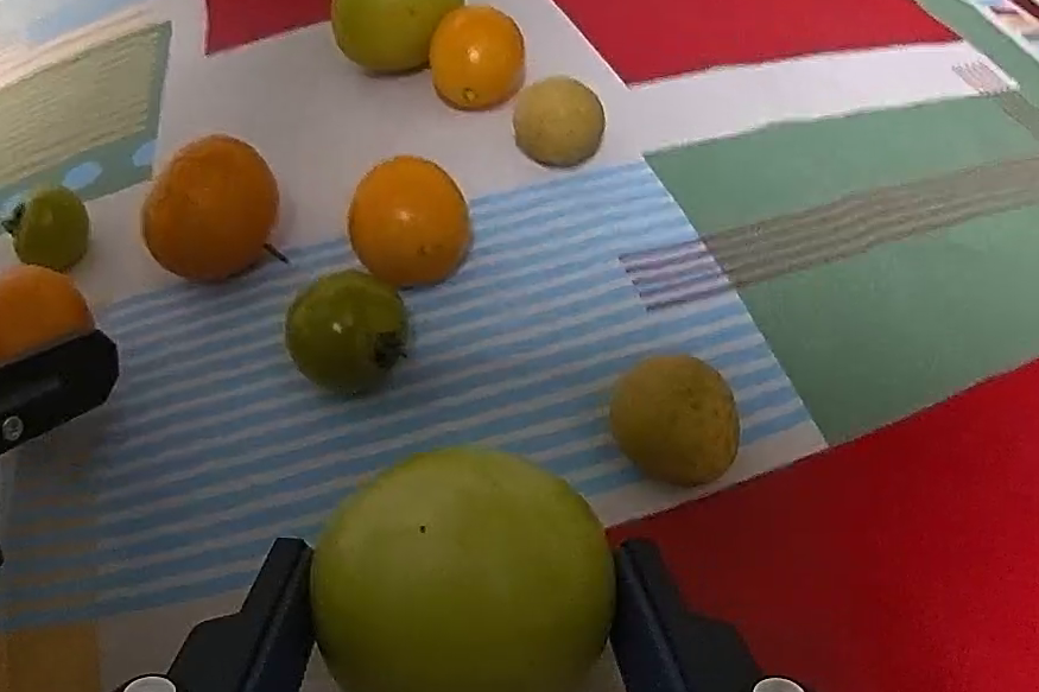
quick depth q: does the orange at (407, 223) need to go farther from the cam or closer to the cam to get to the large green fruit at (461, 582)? closer
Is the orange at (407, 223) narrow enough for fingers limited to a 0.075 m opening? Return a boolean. true
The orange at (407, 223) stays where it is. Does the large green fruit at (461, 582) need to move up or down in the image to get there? up
